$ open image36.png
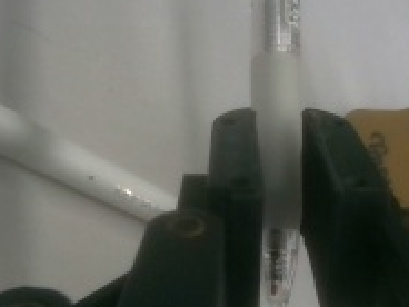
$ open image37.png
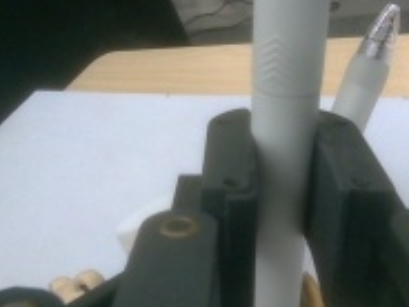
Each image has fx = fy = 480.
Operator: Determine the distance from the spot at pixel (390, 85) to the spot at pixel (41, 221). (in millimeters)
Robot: The segment joining the spot at pixel (390, 85) and the spot at pixel (41, 221) has a length of 268mm.
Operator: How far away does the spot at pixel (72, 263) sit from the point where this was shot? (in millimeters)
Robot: The spot at pixel (72, 263) has a depth from the camera of 315mm.
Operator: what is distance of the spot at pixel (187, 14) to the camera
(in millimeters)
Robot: Seen from the camera, the spot at pixel (187, 14) lies at a depth of 2125mm.
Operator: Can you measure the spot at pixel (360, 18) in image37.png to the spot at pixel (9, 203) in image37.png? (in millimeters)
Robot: In the real scene, the spot at pixel (360, 18) in image37.png and the spot at pixel (9, 203) in image37.png are separated by 1483mm, point to point.
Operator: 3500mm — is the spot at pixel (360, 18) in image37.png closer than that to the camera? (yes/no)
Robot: Yes.
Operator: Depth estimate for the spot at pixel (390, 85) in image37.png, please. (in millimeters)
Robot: The camera depth at the spot at pixel (390, 85) in image37.png is 334mm.
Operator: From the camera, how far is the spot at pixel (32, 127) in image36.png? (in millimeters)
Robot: The camera is separated from the spot at pixel (32, 127) in image36.png by 147mm.
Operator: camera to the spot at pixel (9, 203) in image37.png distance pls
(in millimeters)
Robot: The depth of the spot at pixel (9, 203) in image37.png is 393mm.
